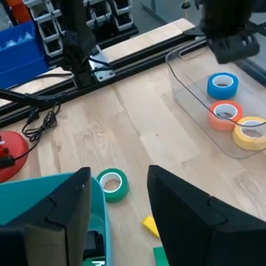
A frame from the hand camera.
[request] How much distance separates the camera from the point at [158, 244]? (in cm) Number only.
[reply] 39.4
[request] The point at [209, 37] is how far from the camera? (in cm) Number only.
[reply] 42.5
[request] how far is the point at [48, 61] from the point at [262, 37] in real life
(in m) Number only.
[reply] 1.856
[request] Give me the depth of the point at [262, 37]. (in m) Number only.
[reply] 2.098
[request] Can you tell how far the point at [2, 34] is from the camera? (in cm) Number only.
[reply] 216.7
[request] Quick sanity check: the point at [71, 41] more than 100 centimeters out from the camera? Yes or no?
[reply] no
